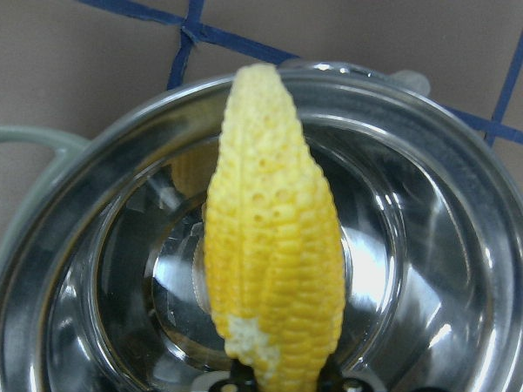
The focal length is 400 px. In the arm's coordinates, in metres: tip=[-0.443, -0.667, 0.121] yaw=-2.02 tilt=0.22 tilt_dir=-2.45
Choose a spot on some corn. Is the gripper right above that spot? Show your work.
Corn: pixel (274, 254)
Spot straight below the gripper: (278, 355)
Gap right in the image ≈ -0.010 m
Gap up in the image ≈ 0.052 m
Image right, in the arm's axes = (cos(yaw), sin(yaw)) = (cos(-2.02), sin(-2.02)) = (-0.434, -0.901)
Image up, in the arm's axes = (-sin(yaw), cos(yaw)) = (0.901, -0.434)
Move = gap right · image right + gap up · image up = -0.010 · (-0.434, -0.901) + 0.052 · (0.901, -0.434) = (0.051, -0.014) m
New position = tip + move = (-0.443, -0.667) + (0.051, -0.014) = (-0.392, -0.681) m
Length of the move = √(0.051² + (-0.014)²) = 0.053 m
Lined up (within 0.02 m)? 0.053 ≥ 0.02, so no
